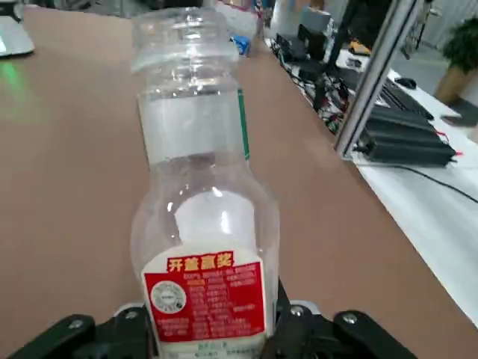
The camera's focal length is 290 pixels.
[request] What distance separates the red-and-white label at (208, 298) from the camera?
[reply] Roughly 10.2 cm from the viewpoint.
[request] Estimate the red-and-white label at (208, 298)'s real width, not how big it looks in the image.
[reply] Roughly 4.0 cm.
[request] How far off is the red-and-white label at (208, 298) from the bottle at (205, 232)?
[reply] About 2.4 cm apart.
